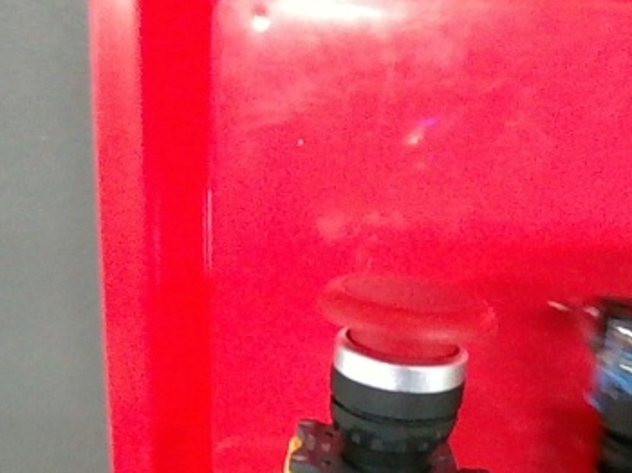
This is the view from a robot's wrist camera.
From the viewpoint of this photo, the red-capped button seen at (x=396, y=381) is 14.0 cm away.
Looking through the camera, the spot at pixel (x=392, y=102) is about 22.0 cm away.
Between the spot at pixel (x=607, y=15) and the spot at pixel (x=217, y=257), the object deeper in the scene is the spot at pixel (x=217, y=257).
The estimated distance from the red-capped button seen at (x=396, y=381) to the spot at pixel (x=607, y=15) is 13.5 cm.
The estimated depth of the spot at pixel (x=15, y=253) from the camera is 25.5 cm.
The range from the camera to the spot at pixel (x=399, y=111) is 22.0 cm.
